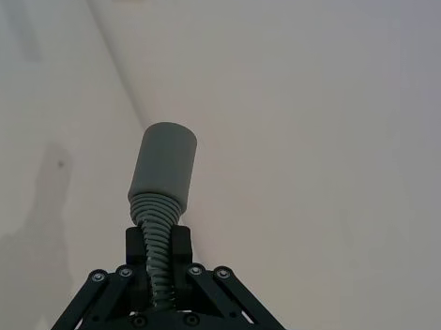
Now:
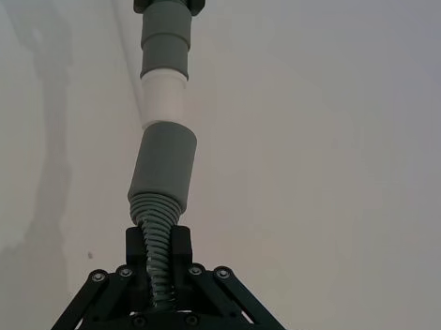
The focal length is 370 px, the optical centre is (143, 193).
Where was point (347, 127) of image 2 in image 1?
out of view
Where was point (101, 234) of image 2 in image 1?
[64, 144]
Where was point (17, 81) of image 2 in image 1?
out of view
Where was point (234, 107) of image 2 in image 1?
out of view
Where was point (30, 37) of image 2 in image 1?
out of view
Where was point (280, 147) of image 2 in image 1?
[239, 20]
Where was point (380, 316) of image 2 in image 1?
[351, 173]
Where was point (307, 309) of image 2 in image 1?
[283, 181]
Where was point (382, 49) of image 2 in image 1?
out of view
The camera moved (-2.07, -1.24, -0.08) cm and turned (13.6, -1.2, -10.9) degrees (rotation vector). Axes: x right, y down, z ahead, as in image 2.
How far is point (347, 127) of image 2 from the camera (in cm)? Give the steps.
In image 1: out of view, so can't triangulate
Depth ~ 37.7 cm
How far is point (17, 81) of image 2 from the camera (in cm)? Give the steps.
In image 1: out of view, so can't triangulate
Depth ~ 26.6 cm
